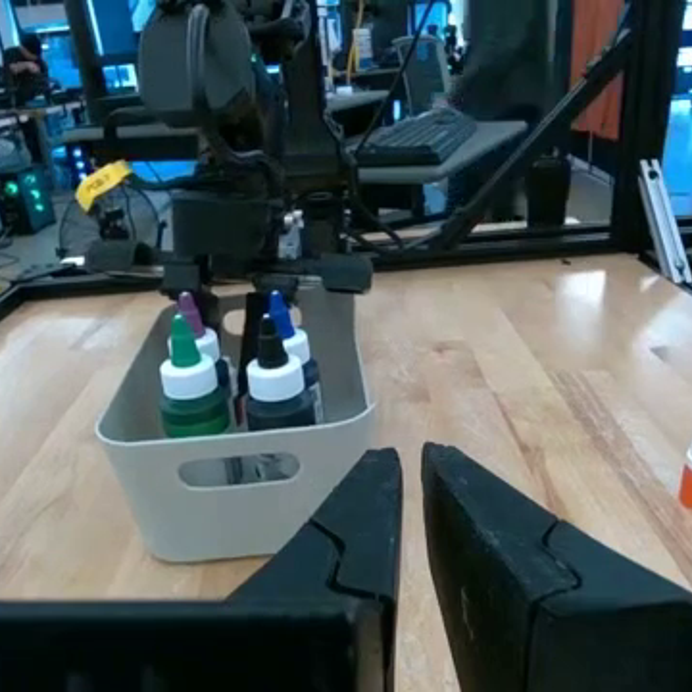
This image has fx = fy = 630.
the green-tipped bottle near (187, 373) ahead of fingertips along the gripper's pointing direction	177 millimeters
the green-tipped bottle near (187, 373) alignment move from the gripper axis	left: 86 millimeters, down: 55 millimeters
